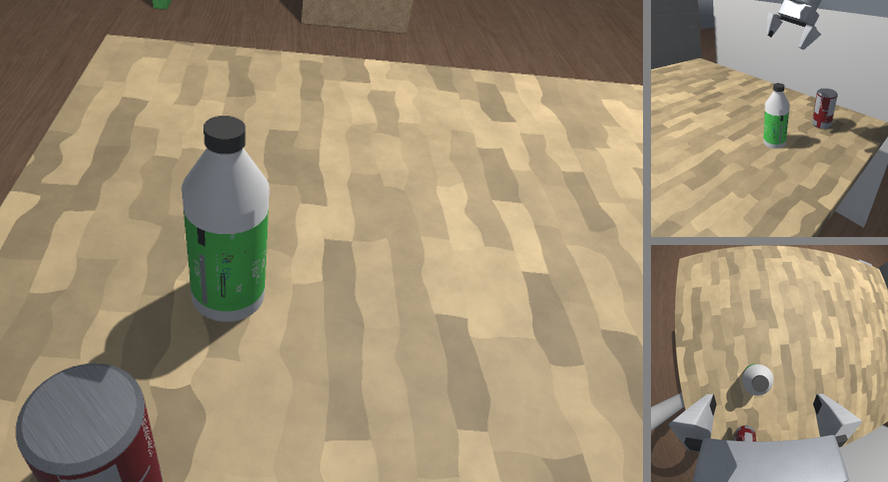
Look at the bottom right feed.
For the fingertips to be even with the bottle at (758, 380), the arm must advance 10.1 centimeters.
